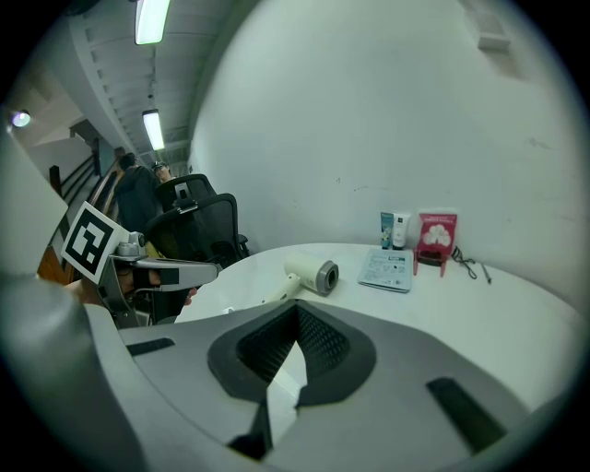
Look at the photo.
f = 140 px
Prompt: From the camera, how far is the surface at x=269, y=128?
Response: I'd estimate 54.8 cm.

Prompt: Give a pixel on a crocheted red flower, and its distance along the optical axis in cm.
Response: I can't tell, because I don't see any crocheted red flower.

